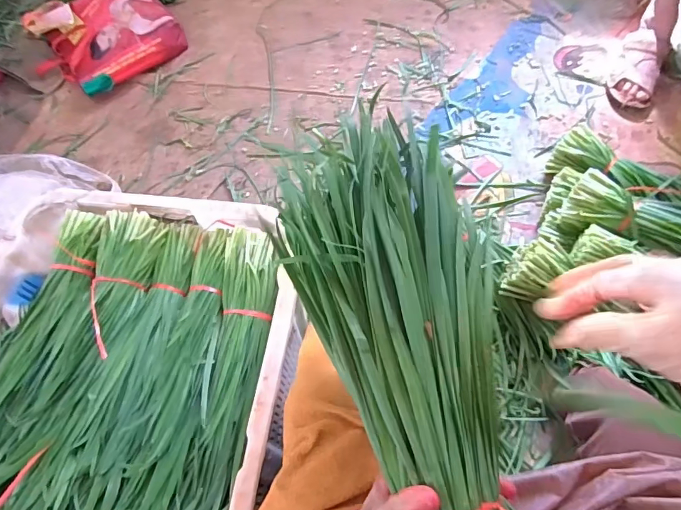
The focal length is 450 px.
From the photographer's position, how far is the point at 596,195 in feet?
2.89

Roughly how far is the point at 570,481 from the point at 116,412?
21.12 inches

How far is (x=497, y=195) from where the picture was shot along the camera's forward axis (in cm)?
107.0

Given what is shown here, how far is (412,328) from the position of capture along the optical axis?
1.103 feet

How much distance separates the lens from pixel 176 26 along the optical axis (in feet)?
4.53

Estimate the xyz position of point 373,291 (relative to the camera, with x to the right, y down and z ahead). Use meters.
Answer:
(0.024, 0.027, 0.335)

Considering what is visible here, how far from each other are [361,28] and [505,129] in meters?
0.60

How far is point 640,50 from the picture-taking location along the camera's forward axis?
1.20m

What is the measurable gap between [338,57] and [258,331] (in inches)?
40.57

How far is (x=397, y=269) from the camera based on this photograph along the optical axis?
0.34 m

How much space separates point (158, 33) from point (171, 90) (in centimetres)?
17.6

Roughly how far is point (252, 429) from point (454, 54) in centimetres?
122.0

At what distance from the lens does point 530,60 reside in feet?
4.29

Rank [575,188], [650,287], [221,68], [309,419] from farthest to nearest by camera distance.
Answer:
[221,68]
[575,188]
[309,419]
[650,287]

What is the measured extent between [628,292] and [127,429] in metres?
0.58

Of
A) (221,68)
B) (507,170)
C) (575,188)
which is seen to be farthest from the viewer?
(221,68)

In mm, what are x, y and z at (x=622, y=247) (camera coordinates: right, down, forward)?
(491, -12, 814)

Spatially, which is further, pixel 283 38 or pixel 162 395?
pixel 283 38

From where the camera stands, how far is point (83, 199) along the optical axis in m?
0.72

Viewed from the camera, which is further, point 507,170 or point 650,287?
point 507,170

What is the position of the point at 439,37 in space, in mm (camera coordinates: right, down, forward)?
(295, -650, 1395)

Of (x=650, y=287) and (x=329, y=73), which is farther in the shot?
(x=329, y=73)

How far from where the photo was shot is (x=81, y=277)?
674 millimetres
